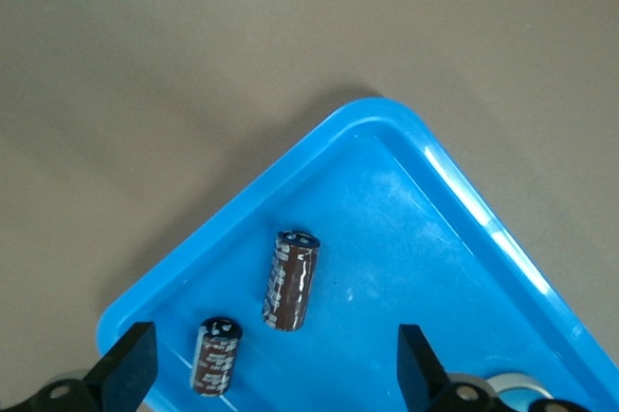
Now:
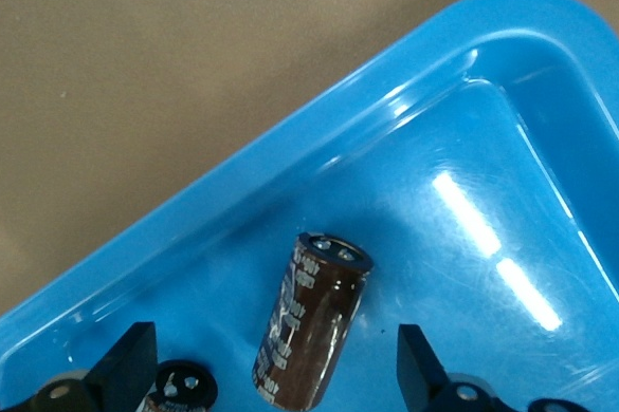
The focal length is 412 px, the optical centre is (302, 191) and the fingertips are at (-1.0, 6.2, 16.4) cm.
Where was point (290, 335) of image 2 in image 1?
[279, 287]
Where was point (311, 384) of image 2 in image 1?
[295, 314]
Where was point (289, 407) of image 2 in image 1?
[285, 328]
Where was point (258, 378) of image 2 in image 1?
[265, 316]
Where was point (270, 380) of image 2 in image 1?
[271, 315]
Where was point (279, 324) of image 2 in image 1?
[273, 283]
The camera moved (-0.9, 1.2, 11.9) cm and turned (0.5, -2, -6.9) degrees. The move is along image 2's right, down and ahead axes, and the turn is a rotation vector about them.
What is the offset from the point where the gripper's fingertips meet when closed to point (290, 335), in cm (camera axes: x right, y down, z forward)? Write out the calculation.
In image 1: (279, 287)
Lens distortion: small
With the camera's turn undone = (279, 287) rotated by (-0.5, 2, 6.9) degrees = (282, 288)
Shift in y = 288 − 335 = -47 px
Pixels from centre = 288 − 191 = 97 px
Depth = (focal length × move down − pixels from centre × move ahead) / shift = (412 × 1.2 − 97 × 11.9) / (-47) = (494.4 − 1154.3) / (-47) = -659.9 / (-47) = 14.0 cm
Right of the camera = (x − centre x) × depth / focal length = (290 − 302) × 14.0 / 412 = -0.4 cm
Down from the camera = (y − centre y) × depth / focal length = (335 − 191) × 14.0 / 412 = 4.9 cm
From the fingertips = (right, down, depth) − fingertips = (-0.4, 4.9, 14.0) − (-1.0, 6.2, 16.4) = (0.6, -1.3, -2.4) cm
Between the fingers? maybe
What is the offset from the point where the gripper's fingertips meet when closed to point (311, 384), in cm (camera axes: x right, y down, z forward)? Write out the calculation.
In image 1: (295, 314)
Lens distortion: small
With the camera's turn undone = (295, 314) rotated by (-0.5, 2, 6.9) degrees = (294, 317)
Shift in y = 317 − 384 = -67 px
Pixels from centre = 317 − 191 = 126 px
Depth = (focal length × move down − pixels from centre × move ahead) / shift = (412 × 1.2 − 126 × 11.9) / (-67) = (494.4 − 1499.4) / (-67) = -1005 / (-67) = 15.0 cm
Right of the camera = (x − centre x) × depth / focal length = (311 − 302) × 15.0 / 412 = 0.3 cm
Down from the camera = (y − centre y) × depth / focal length = (384 − 191) × 15.0 / 412 = 7.0 cm
From the fingertips = (right, down, depth) − fingertips = (0.3, 7.0, 15.0) − (-1.0, 6.2, 16.4) = (1.3, 0.8, -1.4) cm
Between the fingers? yes
